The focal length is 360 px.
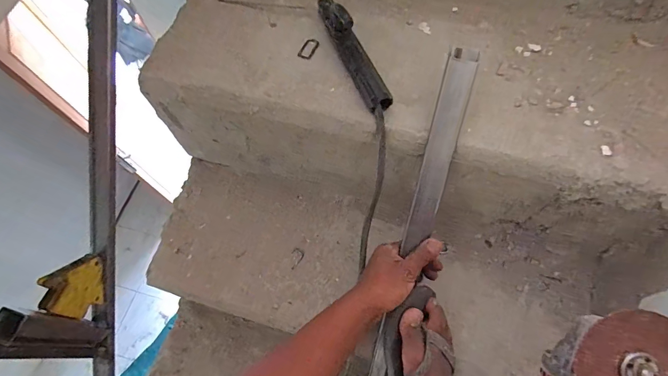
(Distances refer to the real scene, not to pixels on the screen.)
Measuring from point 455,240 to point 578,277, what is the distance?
7.61 inches

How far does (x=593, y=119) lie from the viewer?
0.44 m

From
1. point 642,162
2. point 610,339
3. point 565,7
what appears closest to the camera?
point 610,339

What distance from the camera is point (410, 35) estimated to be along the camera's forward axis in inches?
20.30

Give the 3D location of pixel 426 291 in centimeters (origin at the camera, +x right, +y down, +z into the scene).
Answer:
(12.7, 14.4, 50.0)

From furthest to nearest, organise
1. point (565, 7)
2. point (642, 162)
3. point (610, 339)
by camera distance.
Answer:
point (565, 7), point (642, 162), point (610, 339)

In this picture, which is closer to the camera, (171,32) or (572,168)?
(572,168)

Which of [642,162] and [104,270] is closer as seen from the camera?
[642,162]

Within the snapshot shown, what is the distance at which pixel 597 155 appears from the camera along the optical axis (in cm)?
42.2

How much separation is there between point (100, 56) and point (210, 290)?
373mm

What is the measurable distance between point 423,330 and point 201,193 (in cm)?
44.5

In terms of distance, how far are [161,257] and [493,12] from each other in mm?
660

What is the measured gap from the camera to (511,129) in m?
0.44

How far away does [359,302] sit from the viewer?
16.65 inches

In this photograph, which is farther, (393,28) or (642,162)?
(393,28)

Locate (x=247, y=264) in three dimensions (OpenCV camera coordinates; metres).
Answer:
(-0.148, 0.131, 0.617)

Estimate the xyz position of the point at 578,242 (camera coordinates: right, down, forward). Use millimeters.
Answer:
(391, 88, 579)

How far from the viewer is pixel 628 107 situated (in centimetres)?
44.1

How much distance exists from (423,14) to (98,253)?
58.9 centimetres

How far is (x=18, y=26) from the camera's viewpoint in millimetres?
1828

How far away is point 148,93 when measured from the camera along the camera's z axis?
52.3cm

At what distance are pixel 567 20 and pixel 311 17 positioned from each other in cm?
36.1

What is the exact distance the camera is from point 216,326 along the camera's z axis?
771mm
